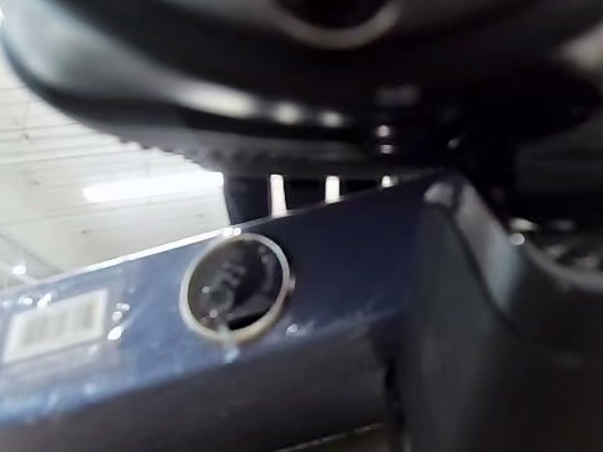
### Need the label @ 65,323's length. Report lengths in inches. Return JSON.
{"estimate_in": 0.8}

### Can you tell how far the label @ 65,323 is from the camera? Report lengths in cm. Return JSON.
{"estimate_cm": 7.5}

